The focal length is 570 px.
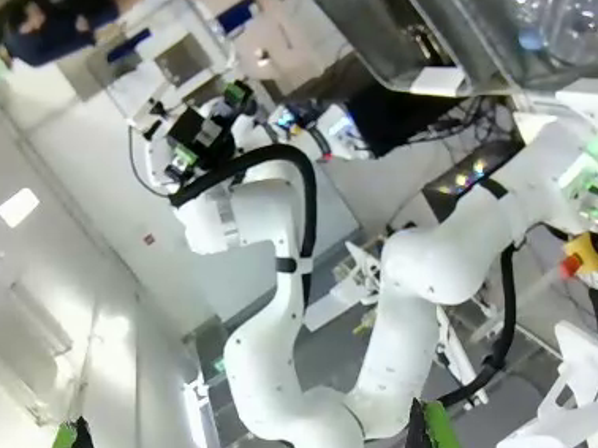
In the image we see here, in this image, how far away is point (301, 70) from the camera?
2.19 metres

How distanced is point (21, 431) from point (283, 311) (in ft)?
6.39

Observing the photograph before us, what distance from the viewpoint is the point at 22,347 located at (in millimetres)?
2663

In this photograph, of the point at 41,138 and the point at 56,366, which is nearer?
the point at 56,366

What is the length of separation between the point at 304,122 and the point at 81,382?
194.1 cm

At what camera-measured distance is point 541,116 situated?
38.48 inches

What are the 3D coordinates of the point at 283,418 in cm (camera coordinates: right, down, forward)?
(-1.9, 28.1, 80.4)

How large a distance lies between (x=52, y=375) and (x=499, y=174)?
258.6 centimetres

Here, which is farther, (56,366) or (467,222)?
(56,366)

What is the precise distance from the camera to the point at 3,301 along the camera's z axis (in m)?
2.76

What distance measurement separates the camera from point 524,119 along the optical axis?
3.368ft

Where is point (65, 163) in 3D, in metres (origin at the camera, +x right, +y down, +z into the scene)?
(-2.183, -0.606, 5.132)

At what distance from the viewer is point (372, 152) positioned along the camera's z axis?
2084mm

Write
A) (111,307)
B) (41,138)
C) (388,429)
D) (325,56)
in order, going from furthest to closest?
(41,138) → (111,307) → (325,56) → (388,429)

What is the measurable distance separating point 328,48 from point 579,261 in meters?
1.32

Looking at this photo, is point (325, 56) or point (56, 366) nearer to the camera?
point (325, 56)

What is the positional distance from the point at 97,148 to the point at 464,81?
4988mm

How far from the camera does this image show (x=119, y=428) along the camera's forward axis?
3112 millimetres

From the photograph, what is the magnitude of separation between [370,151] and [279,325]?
1337 mm

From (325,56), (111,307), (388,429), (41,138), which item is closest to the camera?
(388,429)

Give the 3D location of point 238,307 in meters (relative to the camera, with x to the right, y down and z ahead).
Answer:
(-0.634, 0.875, 5.970)

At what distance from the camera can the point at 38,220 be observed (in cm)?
401.1

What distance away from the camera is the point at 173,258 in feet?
18.54
